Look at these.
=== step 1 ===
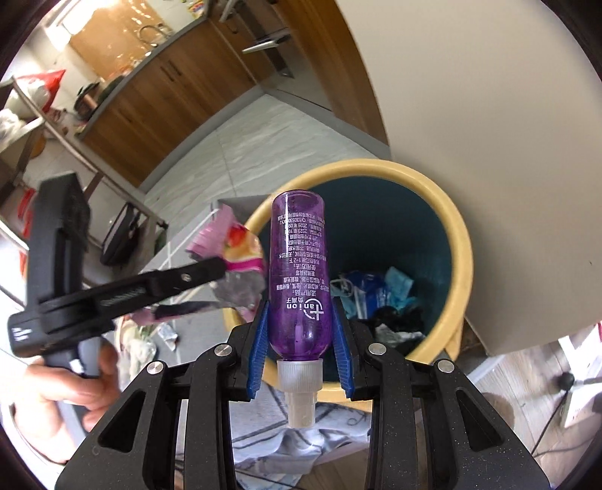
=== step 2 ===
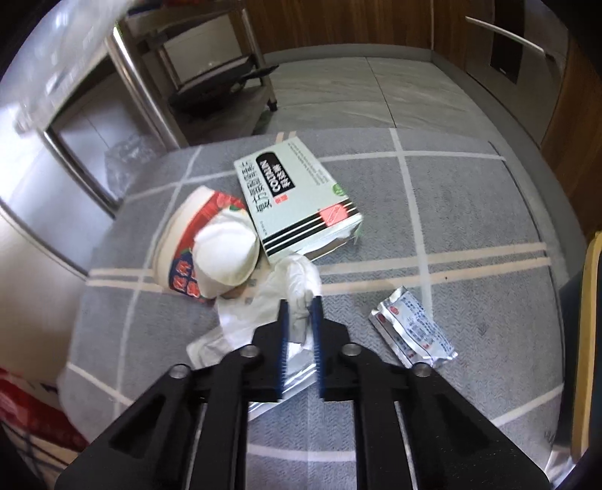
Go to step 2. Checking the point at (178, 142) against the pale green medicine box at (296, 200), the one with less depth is the pale green medicine box at (296, 200).
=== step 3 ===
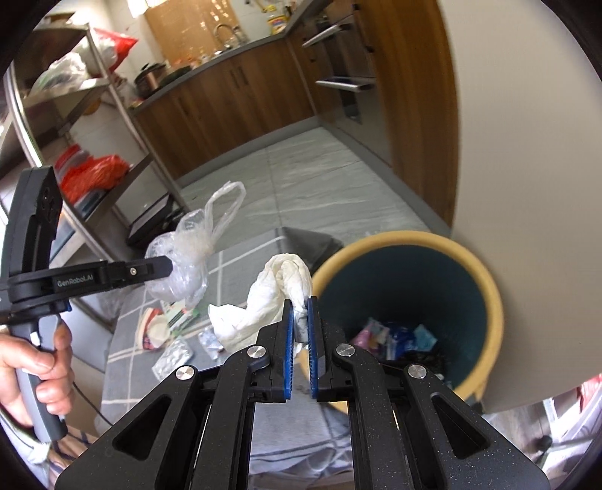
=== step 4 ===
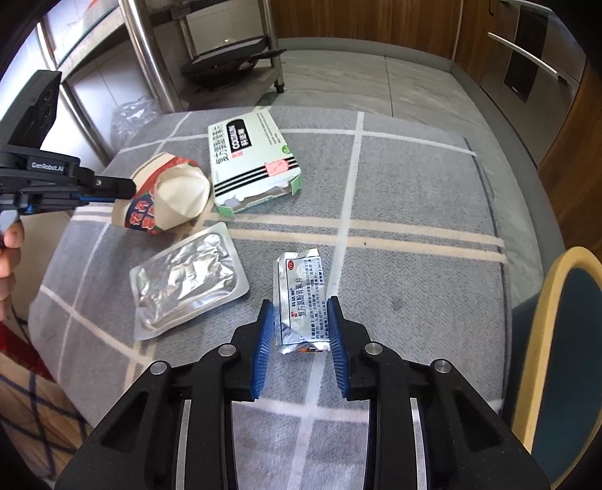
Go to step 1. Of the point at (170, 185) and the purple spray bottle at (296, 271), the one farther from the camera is the point at (170, 185).
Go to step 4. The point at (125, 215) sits 15.8 cm from the camera.
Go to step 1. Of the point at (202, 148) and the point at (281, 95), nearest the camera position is the point at (281, 95).
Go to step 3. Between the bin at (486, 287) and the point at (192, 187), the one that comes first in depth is the bin at (486, 287).
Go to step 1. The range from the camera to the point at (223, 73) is 115.8 cm.
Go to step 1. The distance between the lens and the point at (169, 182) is 131.8 cm.
